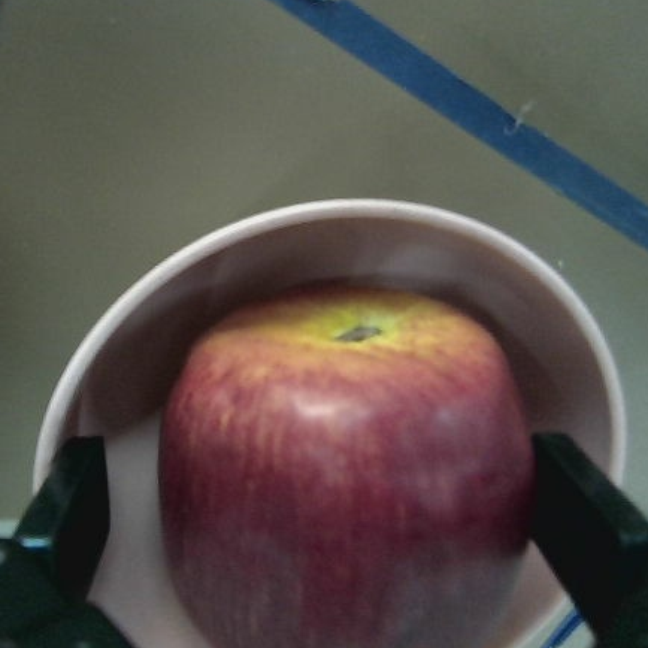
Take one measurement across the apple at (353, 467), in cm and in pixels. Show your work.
True size ~ 7.4 cm
Edges: (159, 467), (533, 467)
Size in the image = 533 - 159 = 374 px
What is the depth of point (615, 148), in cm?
18.0
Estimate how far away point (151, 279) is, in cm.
15.5
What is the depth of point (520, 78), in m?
0.172
